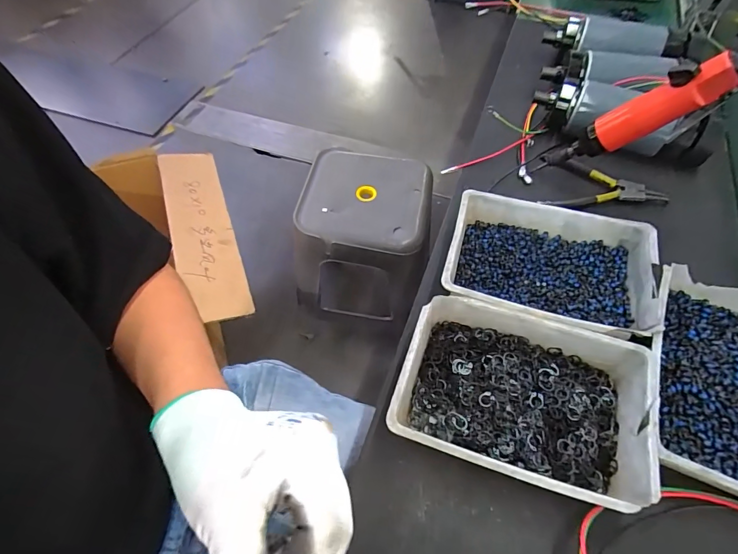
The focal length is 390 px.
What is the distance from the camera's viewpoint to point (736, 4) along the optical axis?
0.80 meters

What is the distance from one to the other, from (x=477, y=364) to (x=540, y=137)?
0.40 metres

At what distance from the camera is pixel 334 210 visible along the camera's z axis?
2.965 feet

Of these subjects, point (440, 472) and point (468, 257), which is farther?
point (468, 257)

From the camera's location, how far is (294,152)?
172.6cm

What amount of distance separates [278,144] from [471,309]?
1.59 metres

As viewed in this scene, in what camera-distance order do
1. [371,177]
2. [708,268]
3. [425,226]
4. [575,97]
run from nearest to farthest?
[708,268] → [575,97] → [425,226] → [371,177]

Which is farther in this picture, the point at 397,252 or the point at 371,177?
the point at 371,177

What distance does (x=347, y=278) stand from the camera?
145.6 centimetres

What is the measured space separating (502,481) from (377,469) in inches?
4.23

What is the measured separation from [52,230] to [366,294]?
1.21 metres

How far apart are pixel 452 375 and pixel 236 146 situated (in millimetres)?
1700

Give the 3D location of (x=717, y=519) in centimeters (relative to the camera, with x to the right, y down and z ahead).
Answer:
(28.7, 20.0, 32.5)

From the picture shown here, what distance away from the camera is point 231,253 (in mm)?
1012

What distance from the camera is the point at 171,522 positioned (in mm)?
402

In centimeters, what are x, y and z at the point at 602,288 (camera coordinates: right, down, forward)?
(25.6, 1.3, 43.1)

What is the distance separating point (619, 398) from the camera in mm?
363

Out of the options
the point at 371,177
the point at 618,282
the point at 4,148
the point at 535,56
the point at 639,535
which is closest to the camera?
the point at 4,148

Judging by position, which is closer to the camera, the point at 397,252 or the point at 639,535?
the point at 639,535

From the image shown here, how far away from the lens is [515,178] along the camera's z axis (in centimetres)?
54.9

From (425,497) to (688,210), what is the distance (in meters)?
0.49

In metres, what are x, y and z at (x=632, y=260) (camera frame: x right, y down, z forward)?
(0.294, -0.018, 0.440)

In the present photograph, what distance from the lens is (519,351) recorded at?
1.246ft
